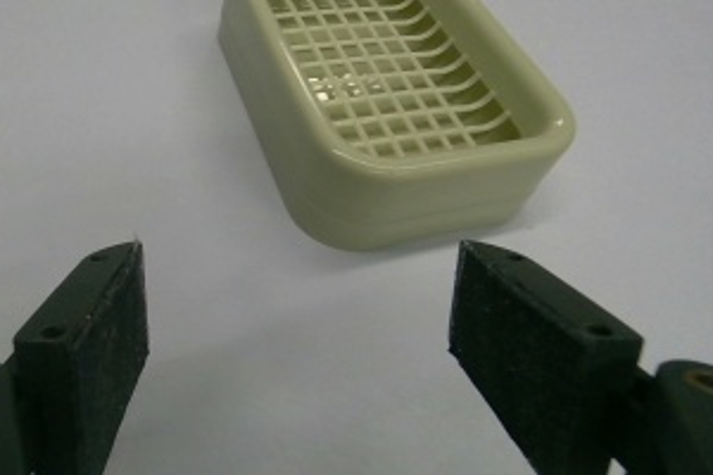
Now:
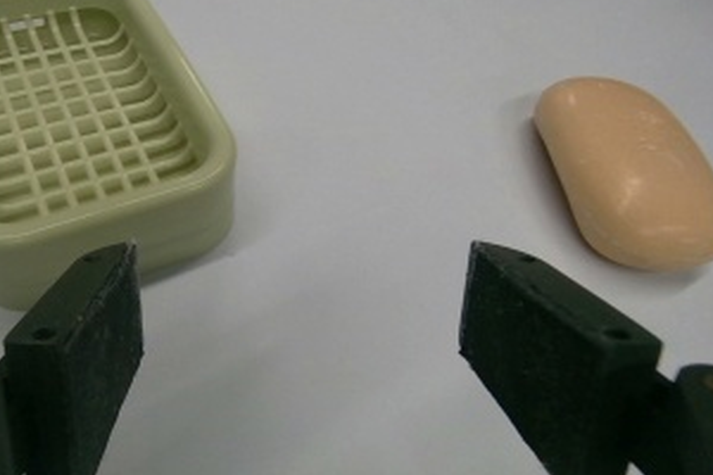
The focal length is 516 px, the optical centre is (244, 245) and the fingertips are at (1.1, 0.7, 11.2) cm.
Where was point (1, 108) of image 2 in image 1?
[312, 55]
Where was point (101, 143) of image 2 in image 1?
[412, 101]
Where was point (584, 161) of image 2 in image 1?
out of view
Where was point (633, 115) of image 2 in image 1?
out of view
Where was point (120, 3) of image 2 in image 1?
out of view
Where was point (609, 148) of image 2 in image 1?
out of view
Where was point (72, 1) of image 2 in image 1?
out of view
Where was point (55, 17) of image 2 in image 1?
out of view
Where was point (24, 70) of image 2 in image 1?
[326, 24]
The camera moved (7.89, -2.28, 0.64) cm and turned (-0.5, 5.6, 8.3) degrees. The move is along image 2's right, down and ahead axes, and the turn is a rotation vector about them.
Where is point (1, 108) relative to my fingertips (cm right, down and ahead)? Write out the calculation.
Match in image 1: (312, 55)
Lens distortion: small
With the camera's turn undone = (312, 55) rotated by (0.5, -5.6, -8.3) degrees = (233, 47)
Shift in x = 233 - 1 = 232 px
Pixels from centre = 233 - 244 = -11 px
Depth = (focal length · move right - pixels from centre · move ahead) / shift = (516 · 7.89 - (-11) · 0.64) / 232 = (4071.24 - (-7.04)) / 232 = 4078.28 / 232 = 17.6 cm
Right of the camera = (x - centre x) · depth / focal length = (1 - 244) · 17.6 / 516 = -8.3 cm
Down from the camera = (y - centre y) · depth / focal length = (108 - 245) · 17.6 / 516 = -4.7 cm
Offset = (right, down, depth) - fingertips = (-8.3, -4.7, 17.6) - (1.1, 0.7, 11.2) = (-9.4, -5.4, 6.4) cm
Between the fingers? no
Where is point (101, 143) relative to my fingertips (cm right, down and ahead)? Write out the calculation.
Match in image 1: (412, 101)
Lens distortion: small
With the camera's turn undone = (412, 101) rotated by (0.5, -5.6, -8.3) degrees = (336, 81)
Shift in x = 336 - 101 = 235 px
Pixels from centre = 336 - 244 = 92 px
Depth = (focal length · move right - pixels from centre · move ahead) / shift = (516 · 7.89 - 92 · 0.64) / 235 = (4071.24 - 58.88) / 235 = 4012.36 / 235 = 17.1 cm
Right of the camera = (x - centre x) · depth / focal length = (101 - 244) · 17.1 / 516 = -4.7 cm
Down from the camera = (y - centre y) · depth / focal length = (143 - 245) · 17.1 / 516 = -3.4 cm
Offset = (right, down, depth) - fingertips = (-4.7, -3.4, 17.1) - (1.1, 0.7, 11.2) = (-5.8, -4.1, 5.9) cm
Between the fingers? no
